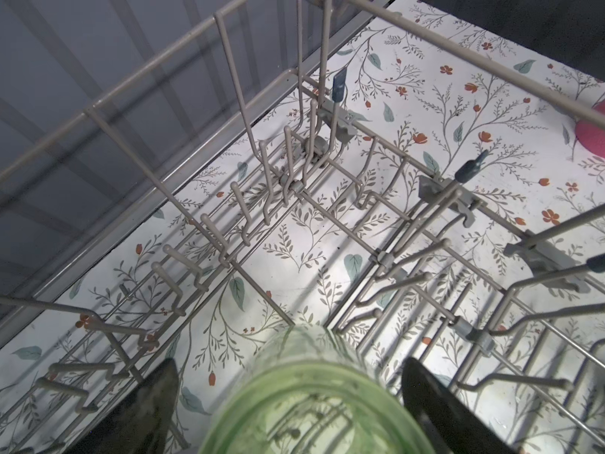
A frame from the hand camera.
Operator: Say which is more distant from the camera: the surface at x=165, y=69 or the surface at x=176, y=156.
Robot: surface at x=176, y=156
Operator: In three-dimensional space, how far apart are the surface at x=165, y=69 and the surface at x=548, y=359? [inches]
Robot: 16.9
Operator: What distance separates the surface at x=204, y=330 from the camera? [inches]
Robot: 9.4
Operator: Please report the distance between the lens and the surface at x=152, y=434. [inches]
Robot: 3.0
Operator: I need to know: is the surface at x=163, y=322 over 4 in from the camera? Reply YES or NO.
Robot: YES.
